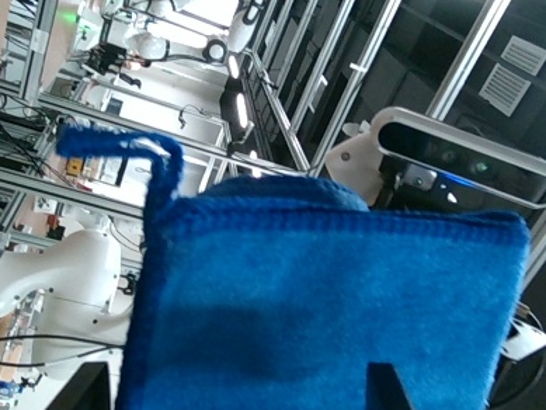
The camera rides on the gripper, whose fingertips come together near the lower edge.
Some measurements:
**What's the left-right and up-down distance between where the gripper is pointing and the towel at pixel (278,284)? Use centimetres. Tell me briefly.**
Correction is 1.2 cm to the right and 4.0 cm up.

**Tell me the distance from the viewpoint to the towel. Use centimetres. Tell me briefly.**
Somewhere near 14.7 cm.

